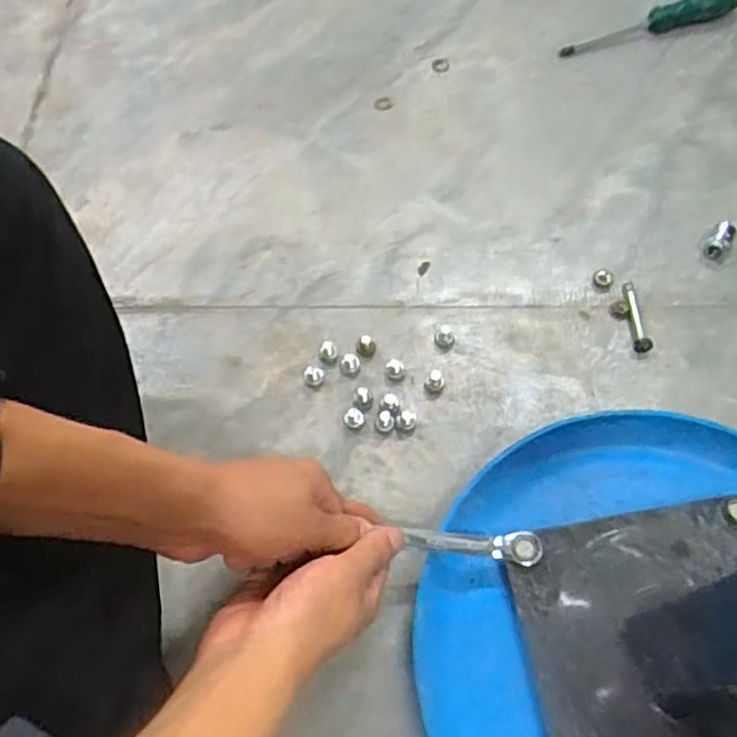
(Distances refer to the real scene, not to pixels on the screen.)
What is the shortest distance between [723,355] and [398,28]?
433 mm

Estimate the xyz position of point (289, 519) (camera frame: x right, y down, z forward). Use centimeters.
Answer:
(-4.0, 7.5, 36.2)

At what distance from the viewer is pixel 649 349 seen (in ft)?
1.74

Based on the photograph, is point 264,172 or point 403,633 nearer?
point 403,633

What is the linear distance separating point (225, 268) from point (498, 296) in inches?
8.52

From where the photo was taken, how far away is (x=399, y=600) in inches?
17.90

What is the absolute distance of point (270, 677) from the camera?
320 millimetres

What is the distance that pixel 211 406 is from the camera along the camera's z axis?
520mm

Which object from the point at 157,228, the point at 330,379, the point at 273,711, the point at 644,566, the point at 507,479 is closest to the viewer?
the point at 273,711

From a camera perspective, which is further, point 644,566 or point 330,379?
point 330,379

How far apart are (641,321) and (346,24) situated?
15.99 inches

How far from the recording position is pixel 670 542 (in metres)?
0.44

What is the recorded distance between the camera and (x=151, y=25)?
27.76 inches

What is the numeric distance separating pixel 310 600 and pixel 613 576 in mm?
192

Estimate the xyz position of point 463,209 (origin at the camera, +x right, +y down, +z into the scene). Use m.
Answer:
(0.079, -0.133, 0.598)

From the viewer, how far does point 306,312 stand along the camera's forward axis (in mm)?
555

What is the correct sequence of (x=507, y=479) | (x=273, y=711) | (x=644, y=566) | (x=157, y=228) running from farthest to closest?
(x=157, y=228), (x=507, y=479), (x=644, y=566), (x=273, y=711)

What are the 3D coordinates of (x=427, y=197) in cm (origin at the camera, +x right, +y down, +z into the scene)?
(5.0, -14.4, 60.3)

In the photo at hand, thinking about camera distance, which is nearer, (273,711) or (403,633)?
(273,711)

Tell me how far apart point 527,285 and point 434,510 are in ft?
0.66

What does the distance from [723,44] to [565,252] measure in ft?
1.01

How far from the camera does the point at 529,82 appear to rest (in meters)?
0.66

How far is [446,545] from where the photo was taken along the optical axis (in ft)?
1.41
